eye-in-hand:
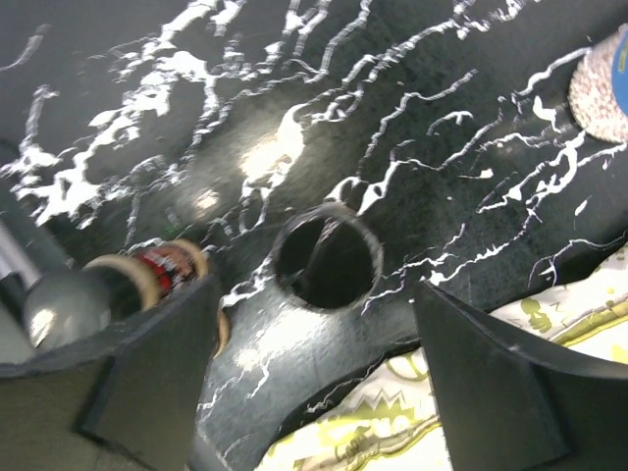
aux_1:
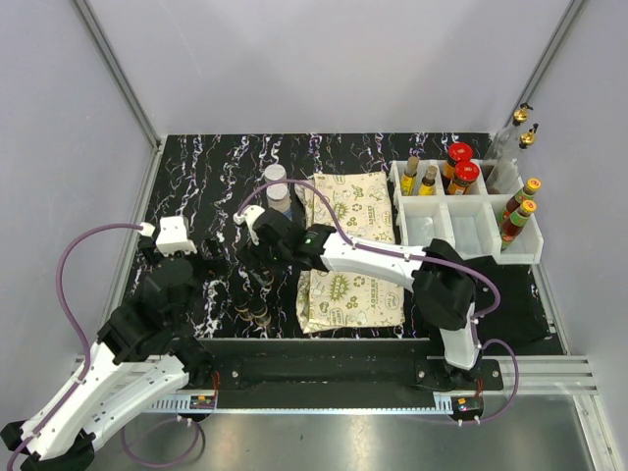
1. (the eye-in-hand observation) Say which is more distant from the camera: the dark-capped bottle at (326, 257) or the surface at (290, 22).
I think the surface at (290, 22).
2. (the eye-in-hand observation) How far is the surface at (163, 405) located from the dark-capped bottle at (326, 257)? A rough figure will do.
Roughly 7 centimeters.
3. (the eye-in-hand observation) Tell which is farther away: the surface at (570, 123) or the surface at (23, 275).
Probably the surface at (23, 275).
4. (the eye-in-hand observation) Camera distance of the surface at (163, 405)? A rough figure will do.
I'd estimate 10 centimeters.
